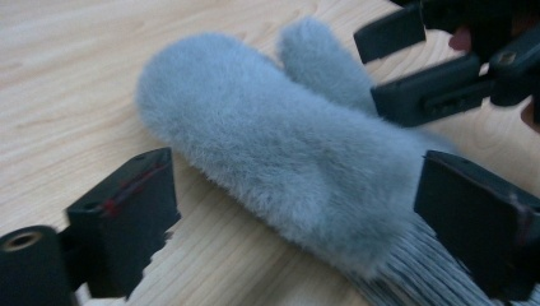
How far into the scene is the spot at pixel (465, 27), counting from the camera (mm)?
155 millimeters

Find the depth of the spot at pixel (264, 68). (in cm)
14.2 centimeters

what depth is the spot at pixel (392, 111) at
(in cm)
12.3 centimeters

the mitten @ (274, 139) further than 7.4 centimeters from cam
yes

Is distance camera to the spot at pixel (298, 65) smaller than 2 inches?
no

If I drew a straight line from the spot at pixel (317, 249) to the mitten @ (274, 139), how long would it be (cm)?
5.5 centimeters

